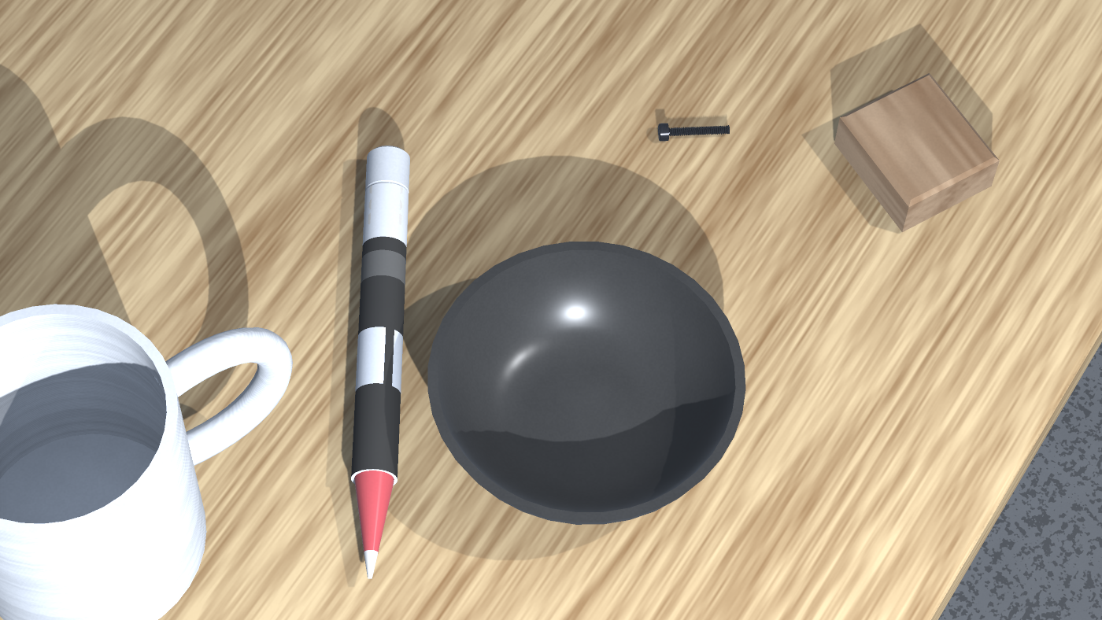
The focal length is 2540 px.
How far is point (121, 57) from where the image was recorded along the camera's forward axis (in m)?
0.824

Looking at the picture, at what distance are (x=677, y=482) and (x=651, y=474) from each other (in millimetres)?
16

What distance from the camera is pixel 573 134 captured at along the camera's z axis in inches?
31.99

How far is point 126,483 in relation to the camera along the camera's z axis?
74.4cm

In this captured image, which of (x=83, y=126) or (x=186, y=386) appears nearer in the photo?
(x=186, y=386)

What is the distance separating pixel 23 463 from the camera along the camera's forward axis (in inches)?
29.39

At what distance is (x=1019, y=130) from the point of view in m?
0.816

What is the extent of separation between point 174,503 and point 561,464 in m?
0.121

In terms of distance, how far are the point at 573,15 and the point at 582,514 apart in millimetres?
196

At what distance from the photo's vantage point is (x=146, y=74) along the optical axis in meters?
0.821

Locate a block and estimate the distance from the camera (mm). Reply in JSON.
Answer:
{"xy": [915, 152], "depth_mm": 790}

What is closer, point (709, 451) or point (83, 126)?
point (709, 451)

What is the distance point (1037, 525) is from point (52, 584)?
85.7 centimetres

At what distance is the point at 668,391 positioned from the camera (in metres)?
0.761

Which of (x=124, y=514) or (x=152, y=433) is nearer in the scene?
(x=124, y=514)

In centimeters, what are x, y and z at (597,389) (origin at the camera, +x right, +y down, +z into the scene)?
(1.4, 2.4, 76.2)

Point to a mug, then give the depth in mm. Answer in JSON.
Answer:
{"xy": [97, 446], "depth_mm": 750}

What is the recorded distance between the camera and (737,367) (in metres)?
0.739

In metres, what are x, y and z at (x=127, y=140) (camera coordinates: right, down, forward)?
(-0.135, -0.054, 0.808)
